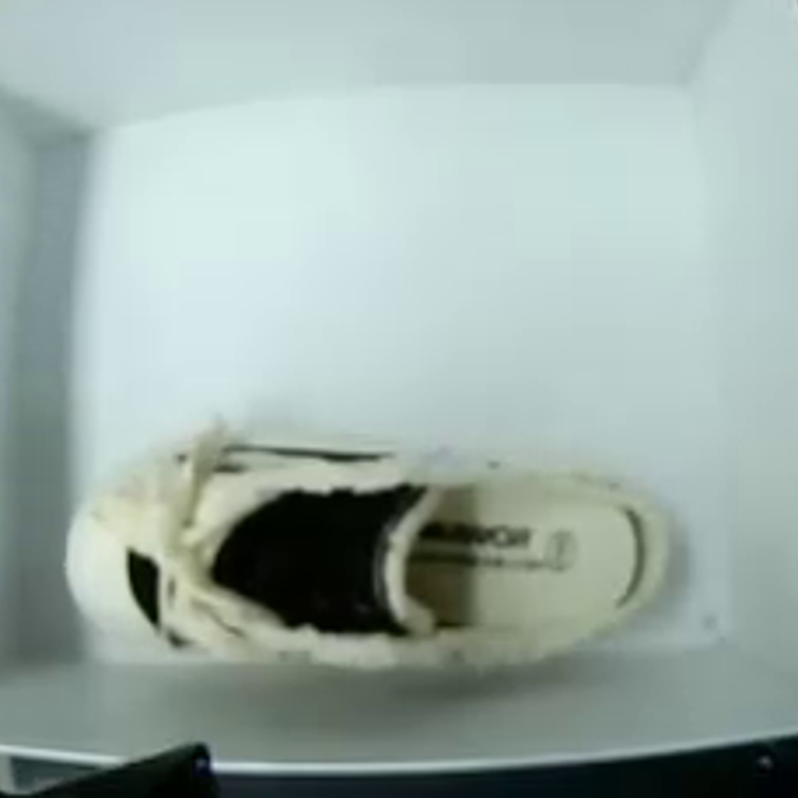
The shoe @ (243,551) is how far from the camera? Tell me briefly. 11.1 inches, roughly.
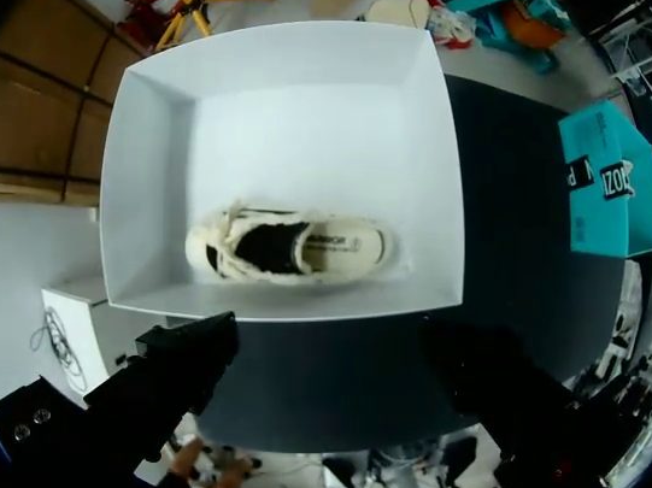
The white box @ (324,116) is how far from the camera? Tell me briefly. 13.3 inches, roughly.
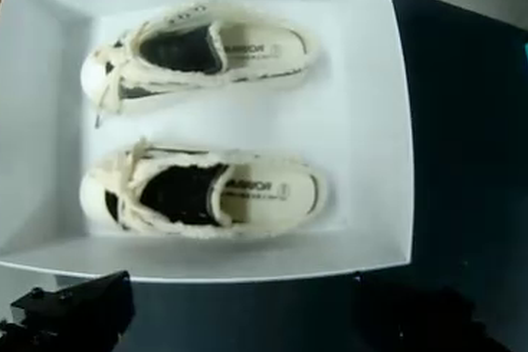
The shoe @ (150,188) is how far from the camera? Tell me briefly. 11.1 inches, roughly.
